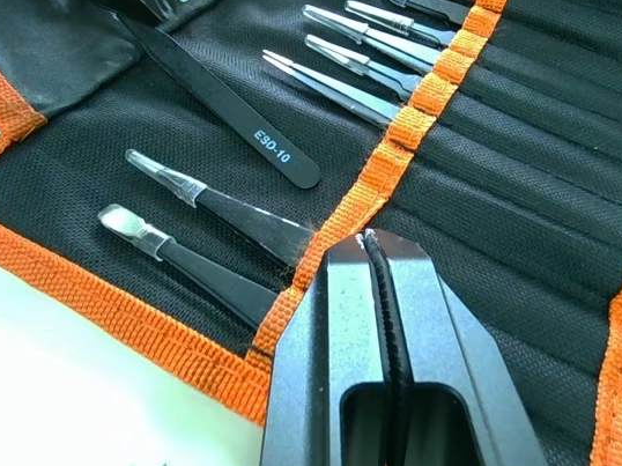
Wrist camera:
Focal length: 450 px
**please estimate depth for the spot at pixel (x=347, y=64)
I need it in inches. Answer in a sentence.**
The spot at pixel (x=347, y=64) sits about 5.5 inches away.

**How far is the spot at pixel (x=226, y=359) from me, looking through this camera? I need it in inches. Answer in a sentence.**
It's about 3.8 inches away.

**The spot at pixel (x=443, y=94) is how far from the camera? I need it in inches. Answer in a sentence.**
I'd estimate 5.1 inches.

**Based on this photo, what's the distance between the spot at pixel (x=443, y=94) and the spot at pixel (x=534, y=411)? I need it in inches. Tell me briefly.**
Best guess: 3.4 inches.

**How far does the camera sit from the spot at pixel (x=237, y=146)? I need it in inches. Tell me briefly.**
Somewhere near 4.9 inches.

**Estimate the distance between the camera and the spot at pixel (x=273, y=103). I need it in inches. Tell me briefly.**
Approximately 5.2 inches.

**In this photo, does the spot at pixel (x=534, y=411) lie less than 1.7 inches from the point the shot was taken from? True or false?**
False

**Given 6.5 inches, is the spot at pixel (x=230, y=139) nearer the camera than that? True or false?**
True

